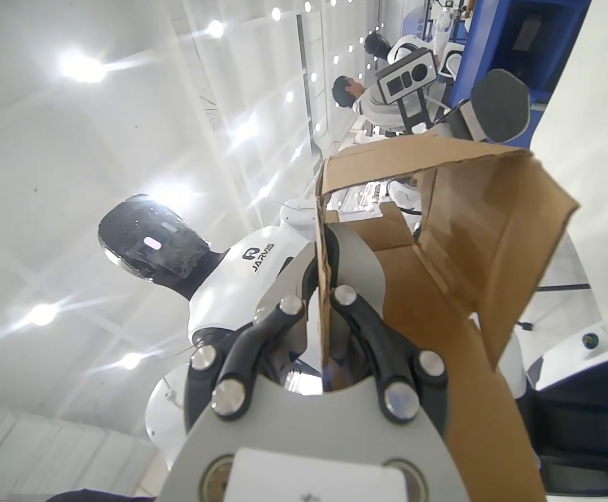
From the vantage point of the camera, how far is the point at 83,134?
2.593 meters

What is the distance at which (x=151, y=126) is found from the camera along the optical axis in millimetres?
3079

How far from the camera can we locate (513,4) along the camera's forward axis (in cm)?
59.9

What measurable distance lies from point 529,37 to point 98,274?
14.485 ft

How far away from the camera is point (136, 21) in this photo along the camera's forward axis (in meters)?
2.568

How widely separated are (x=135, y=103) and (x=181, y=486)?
13.371 ft

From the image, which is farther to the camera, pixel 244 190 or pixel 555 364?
pixel 244 190

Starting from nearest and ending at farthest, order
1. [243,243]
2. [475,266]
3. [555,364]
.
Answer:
[475,266], [243,243], [555,364]

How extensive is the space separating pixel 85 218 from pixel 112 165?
0.750 metres

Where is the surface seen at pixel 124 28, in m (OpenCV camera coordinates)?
(-2.211, -2.720, 2.520)

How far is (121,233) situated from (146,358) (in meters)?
4.155

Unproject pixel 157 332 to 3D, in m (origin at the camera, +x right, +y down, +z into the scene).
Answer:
(-2.286, 1.291, 3.705)

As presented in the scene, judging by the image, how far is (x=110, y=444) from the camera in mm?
3171

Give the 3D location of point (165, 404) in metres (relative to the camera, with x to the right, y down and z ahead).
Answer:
(-0.208, 0.233, 0.354)

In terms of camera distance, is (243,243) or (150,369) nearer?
(243,243)

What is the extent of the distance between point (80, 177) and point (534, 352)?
14.797 ft

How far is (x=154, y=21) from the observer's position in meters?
2.700

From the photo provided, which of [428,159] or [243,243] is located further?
[243,243]

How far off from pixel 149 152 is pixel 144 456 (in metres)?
4.525

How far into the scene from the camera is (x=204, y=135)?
11.928 ft

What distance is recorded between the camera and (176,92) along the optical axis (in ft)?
10.416

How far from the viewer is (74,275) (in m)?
2.847

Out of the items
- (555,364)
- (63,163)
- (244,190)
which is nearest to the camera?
(555,364)
